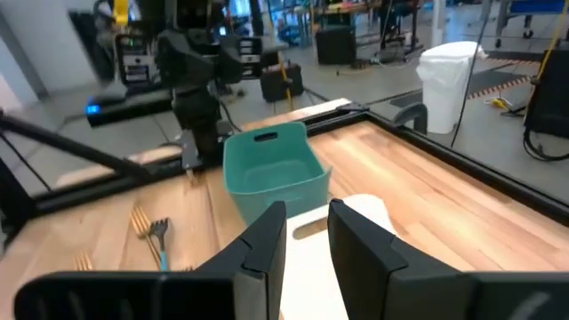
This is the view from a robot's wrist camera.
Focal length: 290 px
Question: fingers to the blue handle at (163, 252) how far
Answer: 34.4 cm

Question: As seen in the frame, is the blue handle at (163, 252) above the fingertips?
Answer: no

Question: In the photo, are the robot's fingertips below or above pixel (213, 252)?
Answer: above

